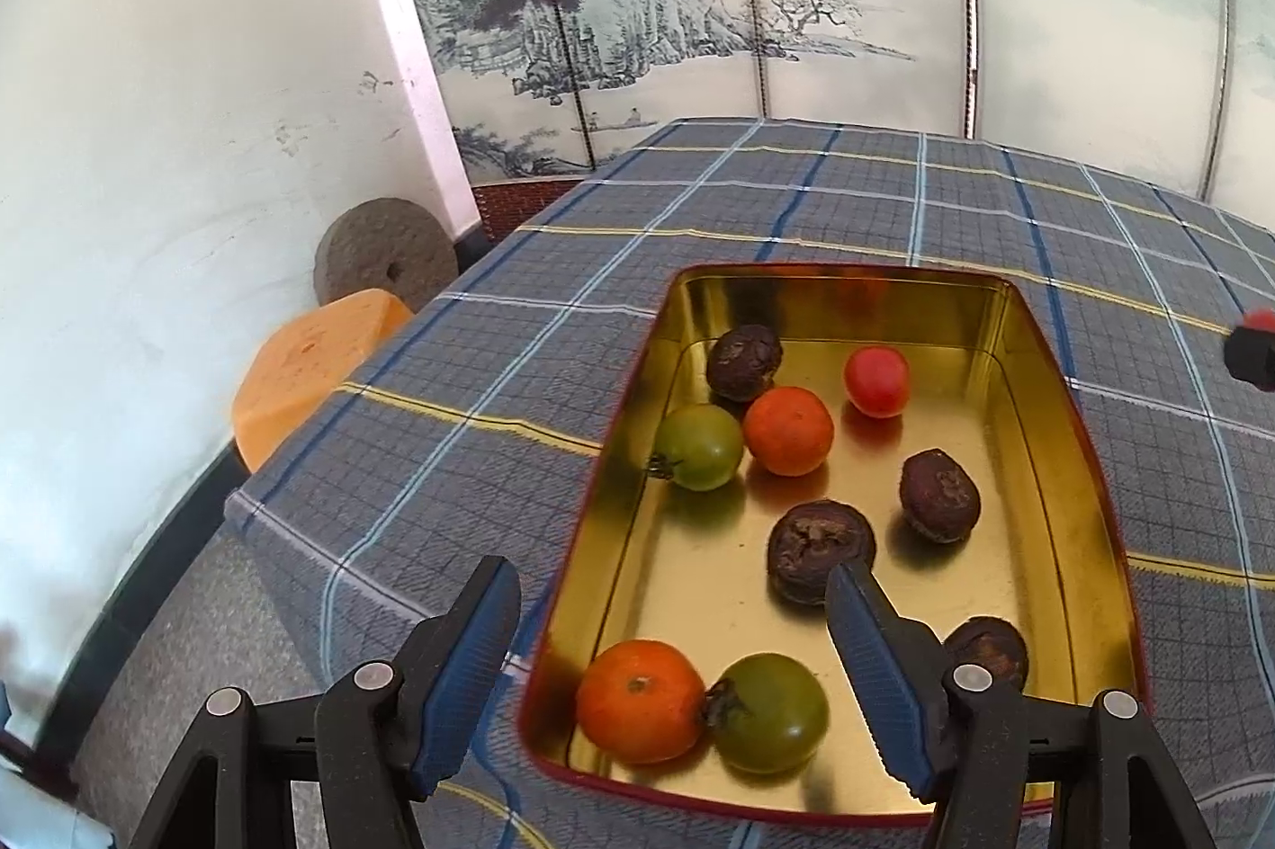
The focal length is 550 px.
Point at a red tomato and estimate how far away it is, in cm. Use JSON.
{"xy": [875, 382], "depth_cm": 23.2}
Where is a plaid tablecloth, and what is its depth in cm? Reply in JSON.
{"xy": [489, 459], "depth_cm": 26.4}
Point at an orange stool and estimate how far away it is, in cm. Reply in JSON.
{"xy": [318, 367], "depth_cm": 68.3}
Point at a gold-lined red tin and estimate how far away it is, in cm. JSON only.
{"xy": [1072, 441], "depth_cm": 17.1}
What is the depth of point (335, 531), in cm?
24.6
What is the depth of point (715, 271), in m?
0.271
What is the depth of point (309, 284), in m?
1.284
